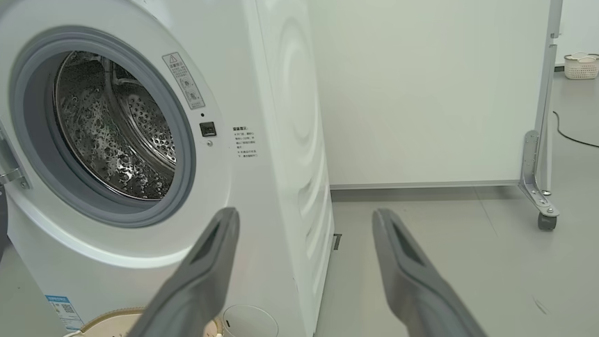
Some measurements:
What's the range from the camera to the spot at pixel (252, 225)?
564 millimetres
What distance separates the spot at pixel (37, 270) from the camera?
713 millimetres
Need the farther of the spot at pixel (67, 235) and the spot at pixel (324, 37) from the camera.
the spot at pixel (324, 37)
